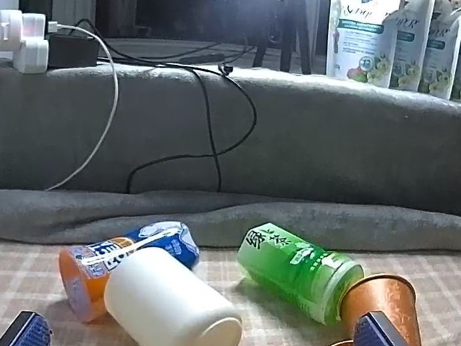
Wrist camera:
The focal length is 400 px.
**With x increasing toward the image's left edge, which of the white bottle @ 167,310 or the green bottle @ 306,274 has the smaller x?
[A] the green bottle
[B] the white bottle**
[A]

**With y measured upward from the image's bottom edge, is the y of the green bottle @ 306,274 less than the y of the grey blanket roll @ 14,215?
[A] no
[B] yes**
[B]

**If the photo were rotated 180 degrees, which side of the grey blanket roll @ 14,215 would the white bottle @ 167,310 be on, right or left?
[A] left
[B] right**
[A]

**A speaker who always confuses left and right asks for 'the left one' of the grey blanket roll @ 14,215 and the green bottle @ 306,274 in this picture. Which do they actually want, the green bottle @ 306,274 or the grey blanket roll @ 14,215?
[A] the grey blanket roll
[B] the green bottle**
[B]

